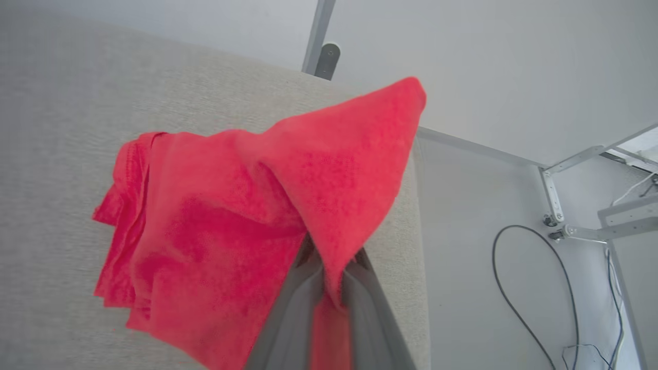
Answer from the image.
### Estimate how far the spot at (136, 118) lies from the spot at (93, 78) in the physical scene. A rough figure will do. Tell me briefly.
Approximately 7 cm.

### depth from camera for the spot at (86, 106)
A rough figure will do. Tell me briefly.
Around 24 cm.

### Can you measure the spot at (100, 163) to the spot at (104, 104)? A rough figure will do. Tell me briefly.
Somewhere around 7 cm.

